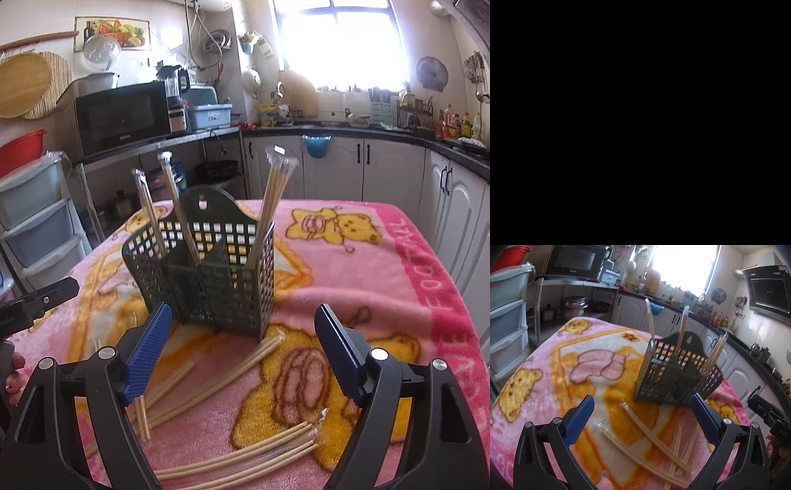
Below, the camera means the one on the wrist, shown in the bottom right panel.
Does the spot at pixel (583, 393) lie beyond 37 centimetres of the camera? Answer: no
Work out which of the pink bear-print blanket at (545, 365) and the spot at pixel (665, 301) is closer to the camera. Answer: The nearer one is the pink bear-print blanket at (545, 365).
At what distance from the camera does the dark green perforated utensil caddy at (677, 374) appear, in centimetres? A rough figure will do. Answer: Looks like 21 centimetres.
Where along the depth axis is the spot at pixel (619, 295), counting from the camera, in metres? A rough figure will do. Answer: Close to 1.34 metres.
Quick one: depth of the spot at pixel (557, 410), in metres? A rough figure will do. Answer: It's about 0.17 metres away.
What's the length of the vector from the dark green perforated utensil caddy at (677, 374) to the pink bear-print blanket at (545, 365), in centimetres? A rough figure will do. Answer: Estimated: 32 centimetres.
